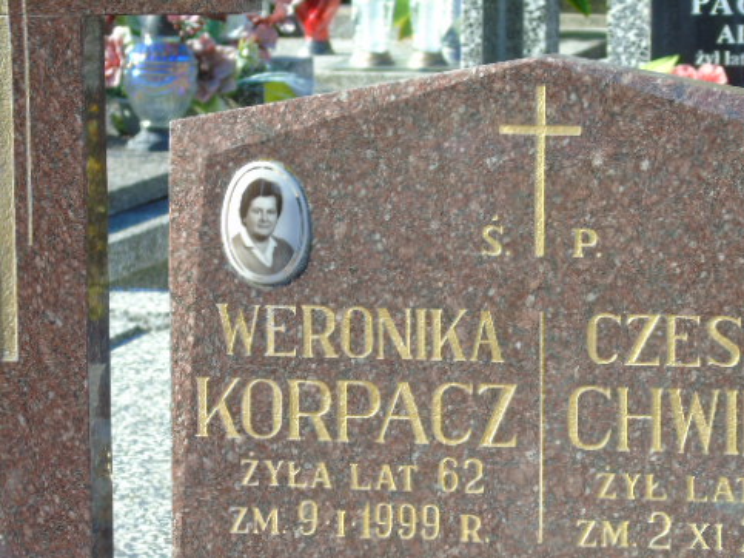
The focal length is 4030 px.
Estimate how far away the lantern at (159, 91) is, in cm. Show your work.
Edges: (158, 15), (158, 150)
Real size ≈ 23.6 cm
Apparent size = 150 − 15 = 135 px
Distance = focal length × real size ÷ apparent size = 4030 × 23.6 ÷ 135 = 704.5 cm
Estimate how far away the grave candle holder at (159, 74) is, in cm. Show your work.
Edges: (159, 14), (159, 150)
Real size ≈ 23.6 cm
Apparent size = 150 − 14 = 136 px
Distance = focal length × real size ÷ apparent size = 4030 × 23.6 ÷ 136 = 699.3 cm
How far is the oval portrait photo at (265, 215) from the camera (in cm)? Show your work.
Edges: (265, 160), (265, 286)
Real size ≈ 12.5 cm
Apparent size = 286 − 160 = 126 px
Distance = focal length × real size ÷ apparent size = 4030 × 12.5 ÷ 126 = 399.8 cm
